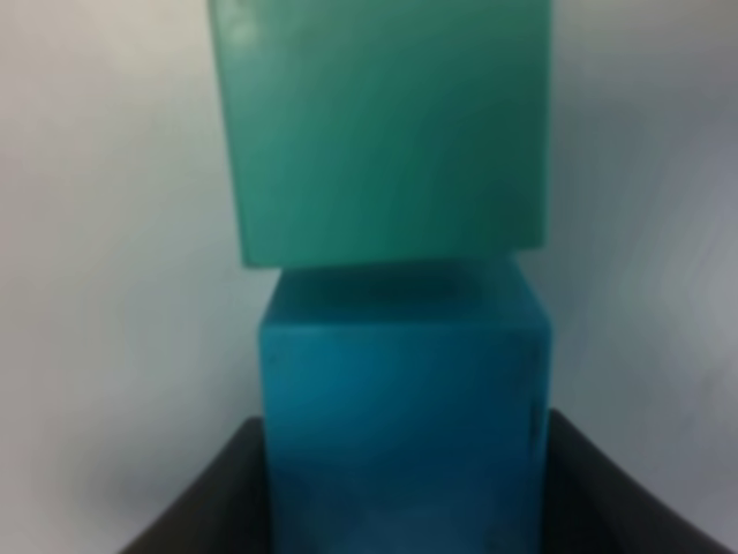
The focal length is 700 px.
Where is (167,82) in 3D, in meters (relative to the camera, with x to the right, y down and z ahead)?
(-0.037, -0.035, 0.127)

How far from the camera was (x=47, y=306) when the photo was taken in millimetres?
139

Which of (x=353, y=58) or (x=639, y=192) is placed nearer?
(x=353, y=58)

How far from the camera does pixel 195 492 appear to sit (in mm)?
111

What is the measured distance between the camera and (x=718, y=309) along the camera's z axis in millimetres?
147

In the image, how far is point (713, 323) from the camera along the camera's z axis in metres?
0.15

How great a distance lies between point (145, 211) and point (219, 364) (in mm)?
35

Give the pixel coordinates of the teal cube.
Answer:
[381, 127]

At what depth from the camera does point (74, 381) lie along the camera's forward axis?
0.474 feet

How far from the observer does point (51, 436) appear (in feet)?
0.48

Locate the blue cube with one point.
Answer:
(404, 414)

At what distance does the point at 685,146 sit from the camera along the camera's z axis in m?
0.14

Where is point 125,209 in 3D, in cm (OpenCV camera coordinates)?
(-4.7, -1.3, 13.4)

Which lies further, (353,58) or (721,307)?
(721,307)

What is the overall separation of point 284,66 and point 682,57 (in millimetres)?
76

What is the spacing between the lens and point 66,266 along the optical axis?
0.449 ft

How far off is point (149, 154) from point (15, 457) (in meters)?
0.07

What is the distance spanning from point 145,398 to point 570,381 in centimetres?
8.9
